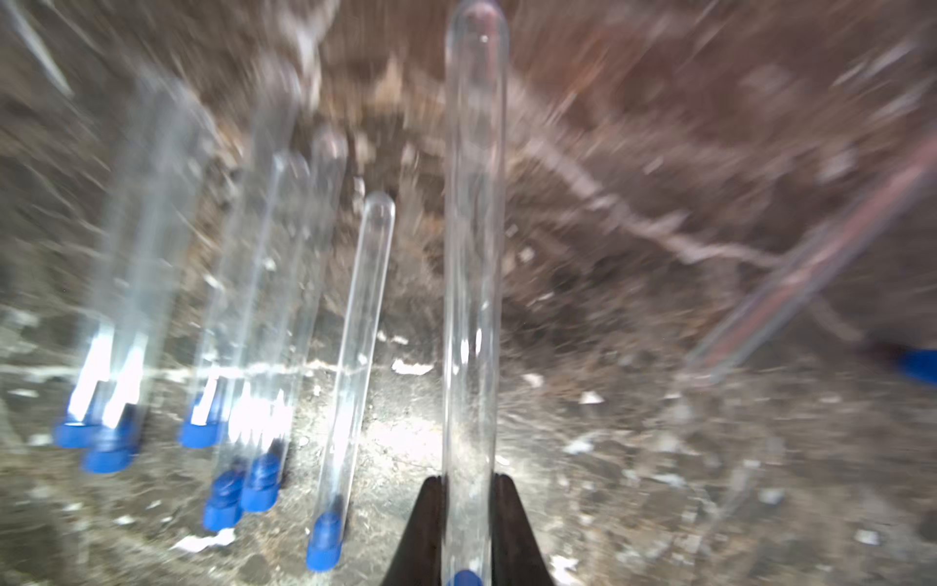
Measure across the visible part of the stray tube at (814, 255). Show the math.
Physical size ≈ 2.1 cm
Opposite edges: (802, 242), (834, 276)
Apparent size = √((834 - 802)² + (276 - 242)²) = 47 px
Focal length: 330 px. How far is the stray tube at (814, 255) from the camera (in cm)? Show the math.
Distance = focal length · physical size / apparent size = 330 · 2.1 / 47 = 14.7 cm
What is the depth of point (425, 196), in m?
0.15
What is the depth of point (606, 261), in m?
0.15
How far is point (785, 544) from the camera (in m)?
0.16
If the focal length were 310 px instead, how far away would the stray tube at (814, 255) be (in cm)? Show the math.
Distance = focal length · physical size / apparent size = 310 · 2.1 / 47 = 13.9 cm
